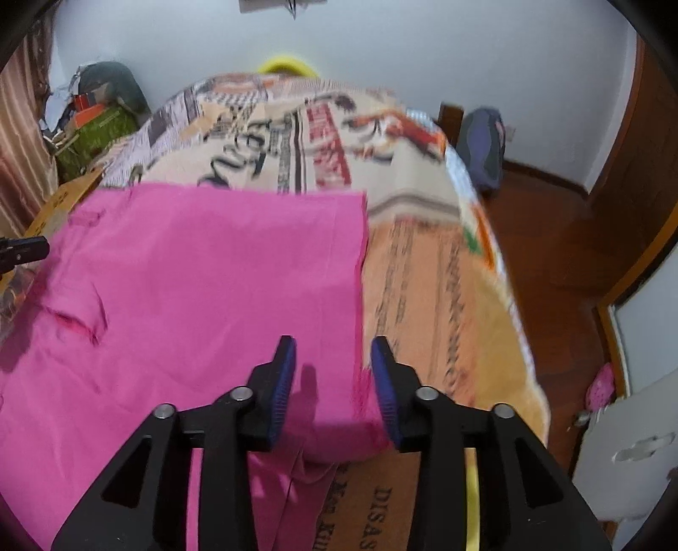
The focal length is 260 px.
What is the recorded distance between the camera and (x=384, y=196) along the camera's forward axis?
0.752 ft

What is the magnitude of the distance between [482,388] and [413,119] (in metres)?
0.418

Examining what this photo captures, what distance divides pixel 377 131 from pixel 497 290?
0.241 metres

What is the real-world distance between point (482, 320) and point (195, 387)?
0.652ft

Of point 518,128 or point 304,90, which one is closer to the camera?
point 304,90

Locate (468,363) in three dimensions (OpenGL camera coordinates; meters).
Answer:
(0.089, -0.054, -0.147)

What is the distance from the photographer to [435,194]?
234mm

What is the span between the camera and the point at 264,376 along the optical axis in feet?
0.286

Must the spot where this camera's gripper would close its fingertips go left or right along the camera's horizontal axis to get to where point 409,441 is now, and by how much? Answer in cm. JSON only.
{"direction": "right", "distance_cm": 2.2}

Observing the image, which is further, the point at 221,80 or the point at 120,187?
the point at 221,80

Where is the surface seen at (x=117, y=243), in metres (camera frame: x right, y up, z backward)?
(-0.183, 0.032, -0.167)

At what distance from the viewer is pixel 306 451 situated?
105 millimetres

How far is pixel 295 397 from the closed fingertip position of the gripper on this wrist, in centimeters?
3.1

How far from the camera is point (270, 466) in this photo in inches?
3.74

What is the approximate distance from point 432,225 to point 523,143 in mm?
1605

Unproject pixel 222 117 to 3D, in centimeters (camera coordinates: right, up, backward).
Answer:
(-21.3, 32.1, -40.9)

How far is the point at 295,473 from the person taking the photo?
9.6cm

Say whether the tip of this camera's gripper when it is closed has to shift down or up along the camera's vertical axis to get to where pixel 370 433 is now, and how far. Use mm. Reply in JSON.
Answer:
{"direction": "down", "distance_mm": 37}

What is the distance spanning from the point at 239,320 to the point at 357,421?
90mm

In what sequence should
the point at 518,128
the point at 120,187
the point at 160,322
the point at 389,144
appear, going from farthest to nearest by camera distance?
the point at 518,128 → the point at 120,187 → the point at 389,144 → the point at 160,322

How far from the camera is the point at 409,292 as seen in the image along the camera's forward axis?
0.173 meters

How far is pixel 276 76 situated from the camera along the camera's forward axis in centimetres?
46.1

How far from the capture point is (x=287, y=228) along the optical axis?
199 mm

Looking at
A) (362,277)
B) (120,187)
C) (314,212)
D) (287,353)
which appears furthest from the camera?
(120,187)

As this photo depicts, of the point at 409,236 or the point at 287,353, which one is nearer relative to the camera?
the point at 287,353

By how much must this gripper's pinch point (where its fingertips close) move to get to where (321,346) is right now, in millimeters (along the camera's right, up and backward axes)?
(-7, -1, -18)

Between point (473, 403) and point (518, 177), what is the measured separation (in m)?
1.707
